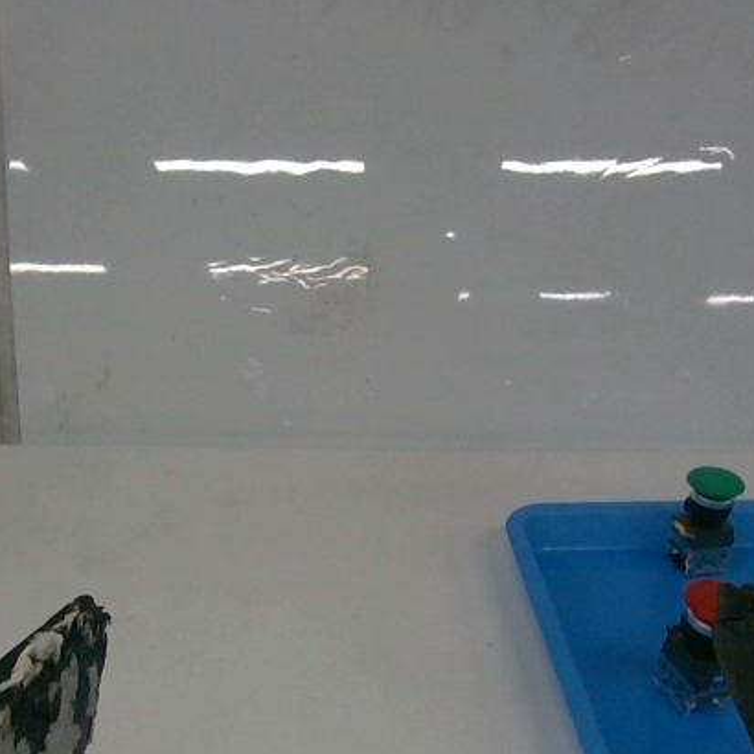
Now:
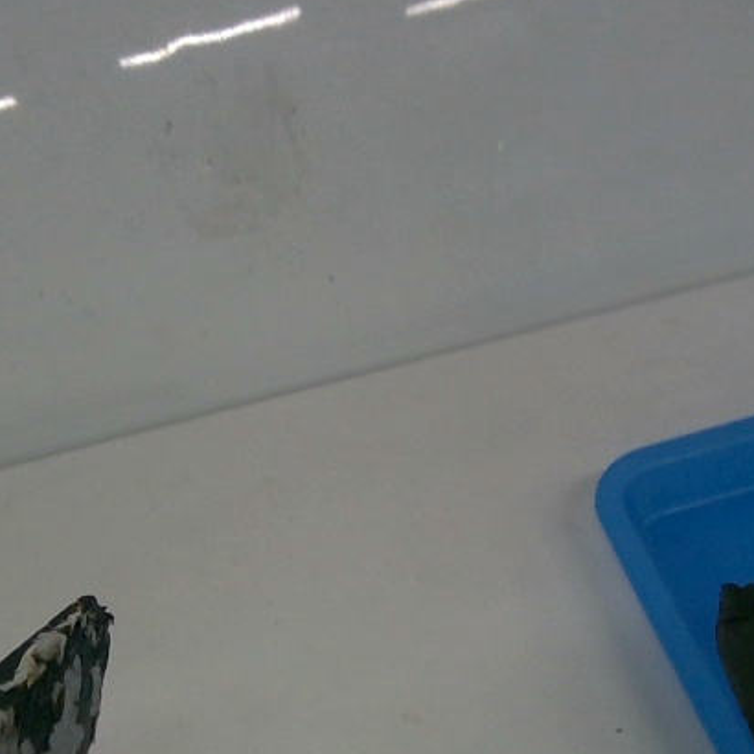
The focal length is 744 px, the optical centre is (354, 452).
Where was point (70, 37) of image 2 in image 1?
[256, 194]
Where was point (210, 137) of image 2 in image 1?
[318, 271]
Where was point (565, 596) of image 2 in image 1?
[475, 579]
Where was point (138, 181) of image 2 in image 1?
[264, 284]
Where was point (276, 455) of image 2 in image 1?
[299, 478]
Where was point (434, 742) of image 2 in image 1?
[369, 633]
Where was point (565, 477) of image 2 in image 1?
[492, 524]
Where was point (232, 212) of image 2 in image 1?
[317, 320]
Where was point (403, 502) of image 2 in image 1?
[380, 517]
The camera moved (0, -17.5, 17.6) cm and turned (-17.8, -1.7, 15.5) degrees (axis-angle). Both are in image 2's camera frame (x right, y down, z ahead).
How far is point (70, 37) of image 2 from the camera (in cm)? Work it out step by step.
In image 1: (256, 194)
Lens distortion: small
Without the rotation = (256, 194) rotated by (17.8, 1.7, -15.5) degrees = (153, -59)
Parallax in y = -59 - 37 = -96 px
Pixels from centre = -59 - 452 = -511 px
Depth = (focal length * move down - pixels from centre * move ahead) / parallax = (744 * (-17.5) - (-511) * 17.6) / (-96) = (-13020 - (-8993.6)) / (-96) = -4026.4 / (-96) = 41.9 cm
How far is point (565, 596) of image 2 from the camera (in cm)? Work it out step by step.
In image 1: (475, 579)
Lens distortion: small
Without the rotation = (475, 579) rotated by (17.8, 1.7, -15.5) degrees = (496, 308)
Parallax in y = 308 - 596 = -288 px
Pixels from centre = 308 - 452 = -144 px
Depth = (focal length * move down - pixels from centre * move ahead) / parallax = (744 * (-17.5) - (-144) * 17.6) / (-288) = (-13020 - (-2534.4)) / (-288) = -10485.6 / (-288) = 36.4 cm
